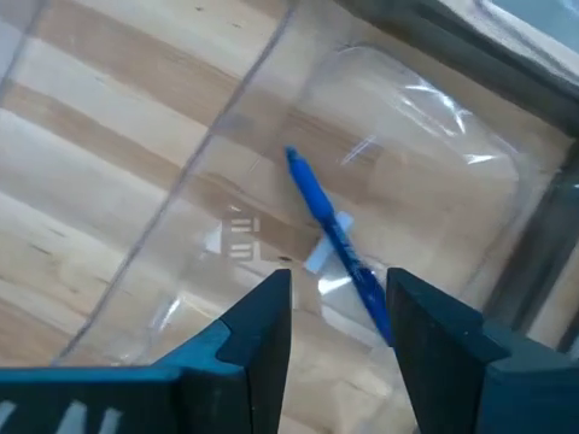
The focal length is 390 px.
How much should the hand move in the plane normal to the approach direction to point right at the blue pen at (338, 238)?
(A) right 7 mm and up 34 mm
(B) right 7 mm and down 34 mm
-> (B)
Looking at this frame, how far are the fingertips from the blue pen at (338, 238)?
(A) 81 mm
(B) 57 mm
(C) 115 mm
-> (C)
